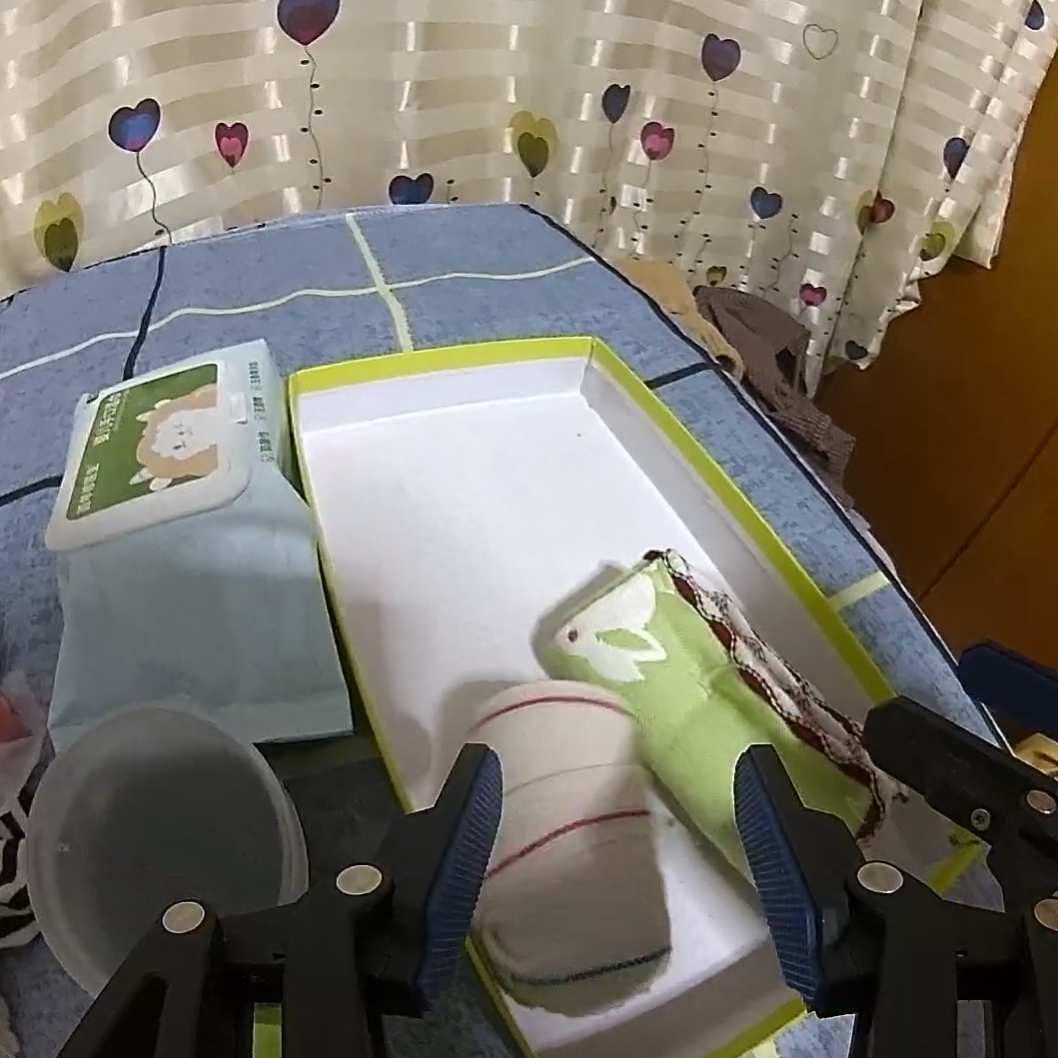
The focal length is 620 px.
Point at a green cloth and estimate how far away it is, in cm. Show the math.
Position in the image: (641, 643)
Edges: (655, 775), (751, 689)
Size in the image = √((751 − 655)² + (775 − 689)²) = 129 px
Actual size ≈ 3.7 cm
Depth = focal length × actual size ÷ size in the image = 620 × 3.7 ÷ 129 = 17.8 cm
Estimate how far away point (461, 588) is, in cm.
21.8
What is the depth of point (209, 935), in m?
0.06
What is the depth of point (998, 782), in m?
0.11
